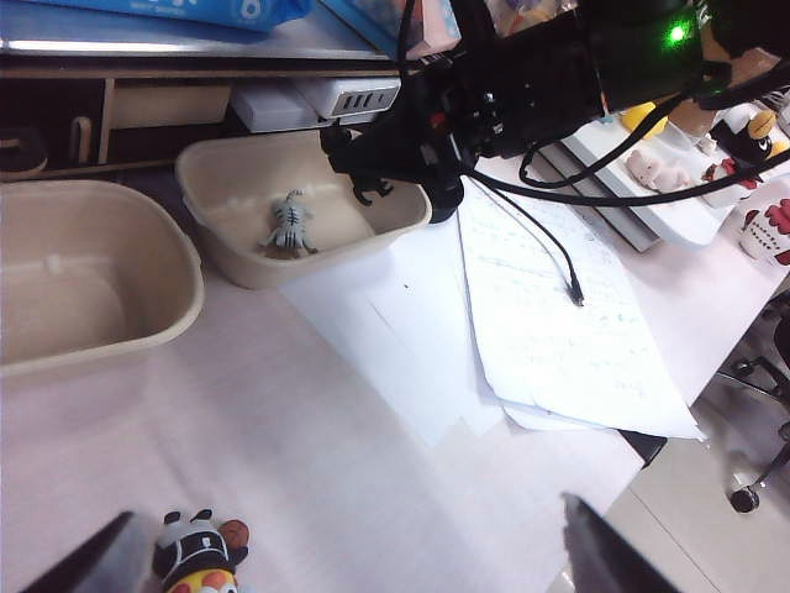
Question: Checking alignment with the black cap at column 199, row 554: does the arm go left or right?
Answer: left

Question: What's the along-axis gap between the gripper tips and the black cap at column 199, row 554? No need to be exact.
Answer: 4 in

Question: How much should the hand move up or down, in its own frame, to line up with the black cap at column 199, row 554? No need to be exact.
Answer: down by 5 in

